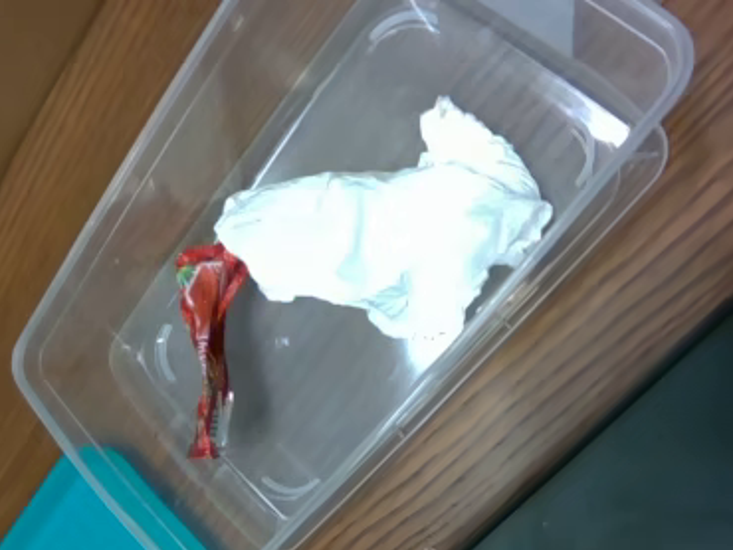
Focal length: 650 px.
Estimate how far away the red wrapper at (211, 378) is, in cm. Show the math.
True size: about 13.1 cm
Endpoints: (211, 246), (211, 458)
Size in the image = 458 - 246 = 212 px
Distance from the camera = focal length * true size / size in the image = 650 * 13.1 / 212 = 40.2 cm
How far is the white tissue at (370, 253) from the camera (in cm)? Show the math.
True size: about 15.7 cm
Endpoints: (272, 300), (531, 178)
Size in the image = sqrt((531 - 272)^2 + (300 - 178)^2) = 286 px
Distance from the camera = focal length * true size / size in the image = 650 * 15.7 / 286 = 35.7 cm
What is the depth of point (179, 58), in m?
0.435
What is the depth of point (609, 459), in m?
0.325
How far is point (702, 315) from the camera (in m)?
0.307
